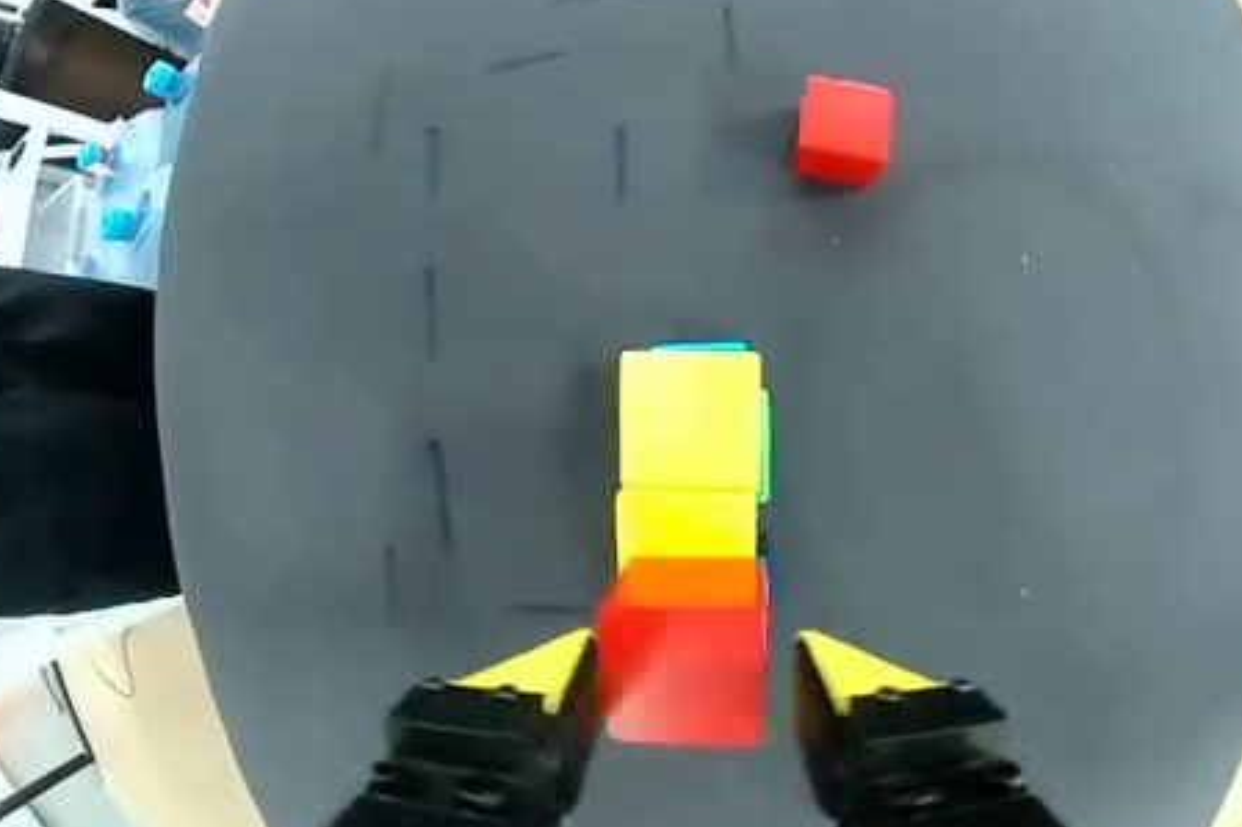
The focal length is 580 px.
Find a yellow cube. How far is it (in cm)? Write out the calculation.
Position in the image: (687, 405)
Opposite edges: (691, 349), (691, 488)
Span in the image = 488 - 349 = 139 px
Actual span: about 3.0 cm
Distance from the camera = focal length * actual span / span in the image = 580 * 3.0 / 139 = 12.5 cm
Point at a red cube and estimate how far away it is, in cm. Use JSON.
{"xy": [847, 117], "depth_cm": 17.4}
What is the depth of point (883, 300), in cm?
20.6
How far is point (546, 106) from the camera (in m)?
0.212
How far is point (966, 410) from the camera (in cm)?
20.6
